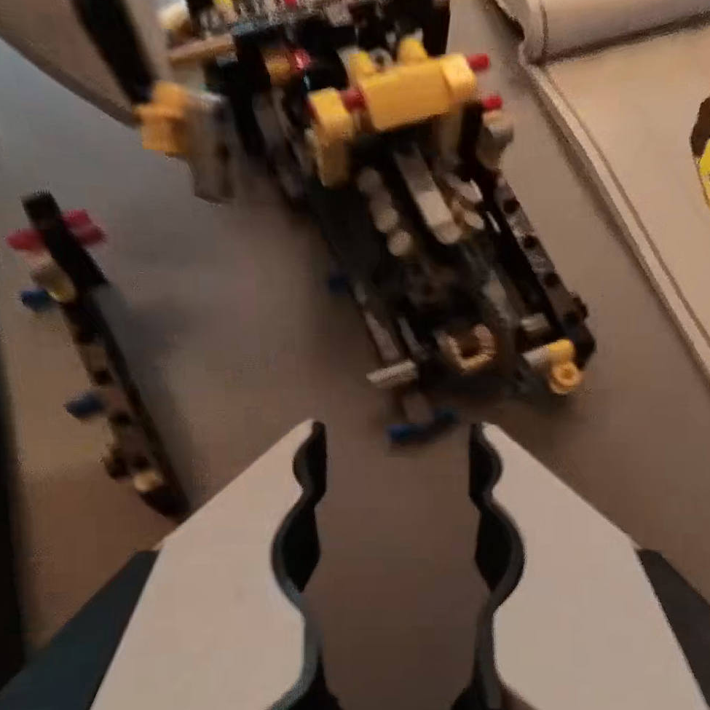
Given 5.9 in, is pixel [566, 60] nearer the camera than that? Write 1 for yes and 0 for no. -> 0
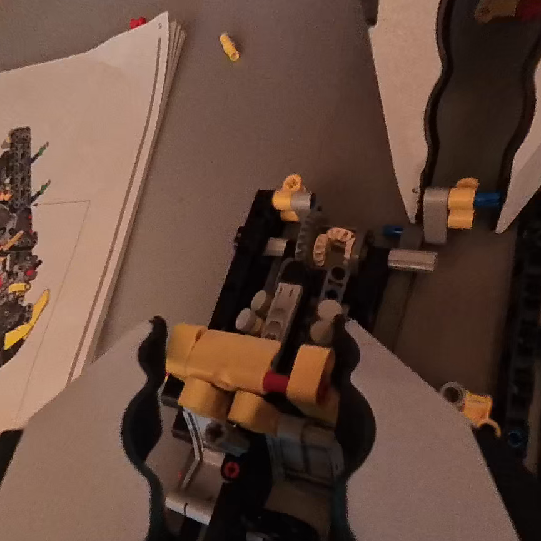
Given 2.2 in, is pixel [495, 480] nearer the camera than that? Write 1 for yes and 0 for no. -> 0
